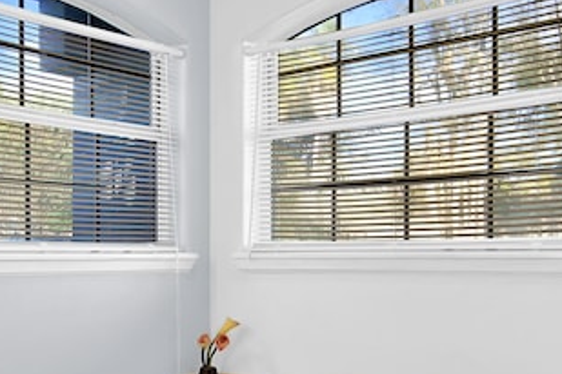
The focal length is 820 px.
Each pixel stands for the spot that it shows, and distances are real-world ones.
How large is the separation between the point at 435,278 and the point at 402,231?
22 centimetres

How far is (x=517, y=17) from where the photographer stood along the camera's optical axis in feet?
8.27

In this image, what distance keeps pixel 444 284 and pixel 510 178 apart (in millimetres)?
365

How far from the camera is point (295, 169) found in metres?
2.98

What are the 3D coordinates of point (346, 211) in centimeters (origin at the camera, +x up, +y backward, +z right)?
(-9, -284, 22)

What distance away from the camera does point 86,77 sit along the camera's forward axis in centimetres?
282

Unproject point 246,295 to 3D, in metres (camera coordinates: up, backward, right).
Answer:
(-0.39, -2.97, -0.13)

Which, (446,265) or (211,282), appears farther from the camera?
(211,282)

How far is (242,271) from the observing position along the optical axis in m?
2.98

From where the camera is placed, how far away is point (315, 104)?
117 inches

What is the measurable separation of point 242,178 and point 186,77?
1.41ft

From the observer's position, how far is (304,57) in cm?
302

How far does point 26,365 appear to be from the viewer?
246cm

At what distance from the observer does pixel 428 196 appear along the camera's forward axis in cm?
264

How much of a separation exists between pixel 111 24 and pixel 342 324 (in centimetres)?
132

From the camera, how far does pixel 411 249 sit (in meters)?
2.59

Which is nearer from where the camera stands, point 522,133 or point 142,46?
point 522,133

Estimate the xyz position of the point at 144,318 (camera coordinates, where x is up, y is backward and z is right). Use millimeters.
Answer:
(-461, -2830, -477)

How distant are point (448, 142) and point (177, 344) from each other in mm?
1187

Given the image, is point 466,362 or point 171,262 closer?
point 466,362

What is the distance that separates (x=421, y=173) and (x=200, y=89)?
92 cm
